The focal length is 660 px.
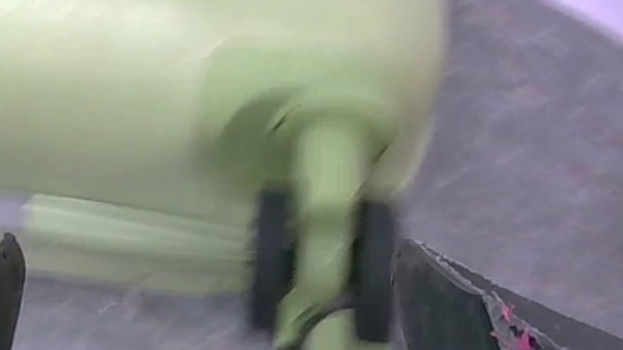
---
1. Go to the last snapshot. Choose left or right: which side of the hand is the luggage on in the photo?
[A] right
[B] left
B
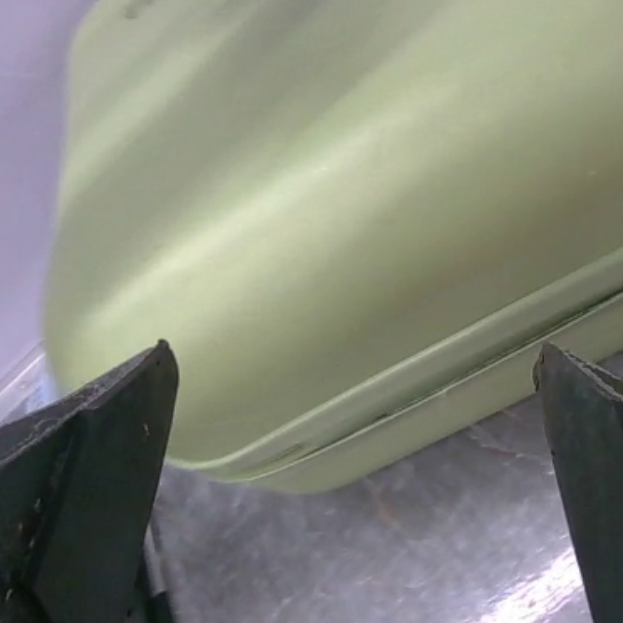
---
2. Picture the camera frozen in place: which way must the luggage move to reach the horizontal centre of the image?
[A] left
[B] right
A
